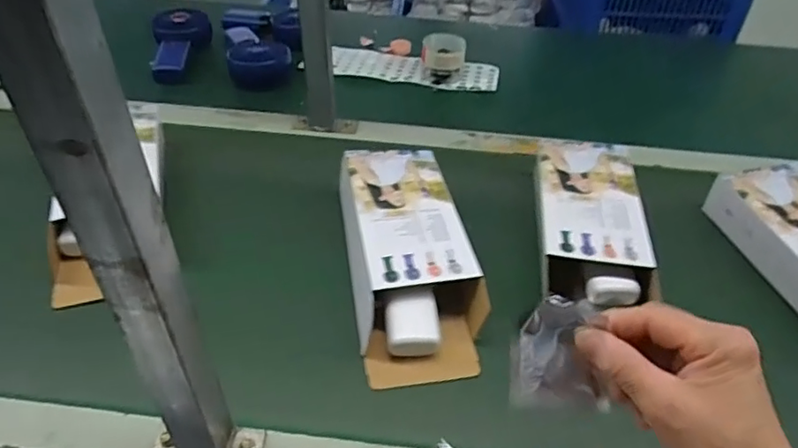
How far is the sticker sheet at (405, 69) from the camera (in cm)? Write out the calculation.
Edges: (332, 60), (499, 81)
True size ≈ 26.4 cm
Size in pixels = √((499 − 332)² + (81 − 60)²) = 168 px
Focal length ≈ 580 px
Depth = focal length × true size ÷ size in pixels = 580 × 26.4 ÷ 168 = 91.1 cm
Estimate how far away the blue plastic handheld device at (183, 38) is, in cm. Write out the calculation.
Edges: (179, 8), (179, 82)
True size ≈ 11.5 cm
Size in pixels = 82 − 8 = 74 px
Depth = focal length × true size ÷ size in pixels = 580 × 11.5 ÷ 74 = 90.1 cm
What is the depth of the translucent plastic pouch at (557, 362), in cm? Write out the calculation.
Edges: (558, 295), (558, 408)
True size ≈ 7.3 cm
Size in pixels = 408 − 295 = 113 px
Depth = focal length × true size ÷ size in pixels = 580 × 7.3 ÷ 113 = 37.5 cm
